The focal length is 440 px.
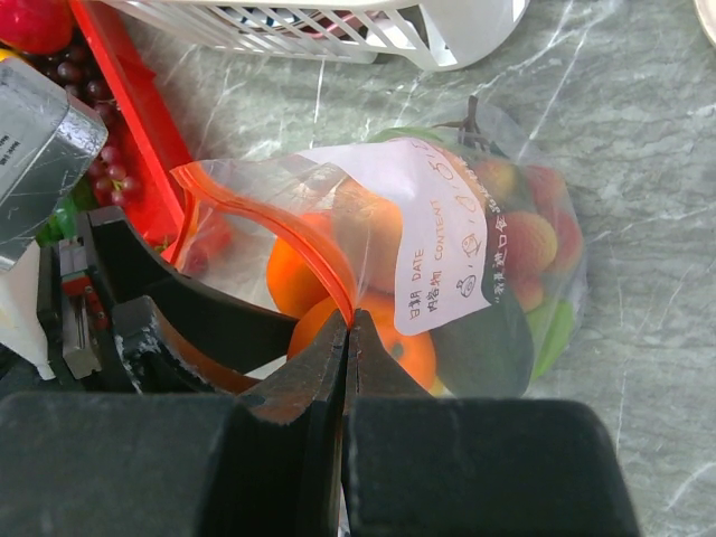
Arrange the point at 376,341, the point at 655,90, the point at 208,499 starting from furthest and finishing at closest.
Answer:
1. the point at 655,90
2. the point at 376,341
3. the point at 208,499

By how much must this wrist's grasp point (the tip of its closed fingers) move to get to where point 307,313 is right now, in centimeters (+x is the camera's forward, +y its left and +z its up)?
(8.9, 2.7, -0.7)

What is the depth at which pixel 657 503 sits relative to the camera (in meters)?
0.30

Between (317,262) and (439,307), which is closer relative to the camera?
(317,262)

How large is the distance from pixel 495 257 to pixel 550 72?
0.22 meters

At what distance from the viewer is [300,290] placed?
24.8 centimetres

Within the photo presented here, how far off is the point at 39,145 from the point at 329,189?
9.1 cm

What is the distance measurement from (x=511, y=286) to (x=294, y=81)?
0.31m

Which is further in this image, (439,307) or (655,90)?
(655,90)

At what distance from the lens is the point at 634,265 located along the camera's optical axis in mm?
310

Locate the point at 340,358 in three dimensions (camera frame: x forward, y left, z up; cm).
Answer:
(10.2, 0.6, -2.1)

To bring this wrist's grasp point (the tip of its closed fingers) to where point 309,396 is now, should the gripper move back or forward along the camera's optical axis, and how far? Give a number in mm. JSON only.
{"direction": "back", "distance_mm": 71}

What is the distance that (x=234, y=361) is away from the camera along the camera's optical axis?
8.83 inches

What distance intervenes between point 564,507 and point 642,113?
35.6 centimetres

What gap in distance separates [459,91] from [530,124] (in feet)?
0.21

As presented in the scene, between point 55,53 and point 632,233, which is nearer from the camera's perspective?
point 632,233

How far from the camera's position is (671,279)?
302 millimetres

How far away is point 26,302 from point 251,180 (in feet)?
0.28

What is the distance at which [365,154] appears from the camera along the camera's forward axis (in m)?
0.18

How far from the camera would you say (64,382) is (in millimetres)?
121

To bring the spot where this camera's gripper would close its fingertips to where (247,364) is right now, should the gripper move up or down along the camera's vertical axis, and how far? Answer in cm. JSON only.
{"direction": "down", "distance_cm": 3.3}

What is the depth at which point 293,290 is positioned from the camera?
0.816 ft

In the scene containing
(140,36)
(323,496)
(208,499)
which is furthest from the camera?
(140,36)

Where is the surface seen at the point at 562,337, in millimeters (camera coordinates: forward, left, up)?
(281, -126, -46)

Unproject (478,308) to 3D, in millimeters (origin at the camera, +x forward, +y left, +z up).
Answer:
(184, -47, -17)

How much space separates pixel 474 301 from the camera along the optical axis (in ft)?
0.59

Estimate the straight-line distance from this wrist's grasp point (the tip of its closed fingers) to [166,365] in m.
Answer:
0.06
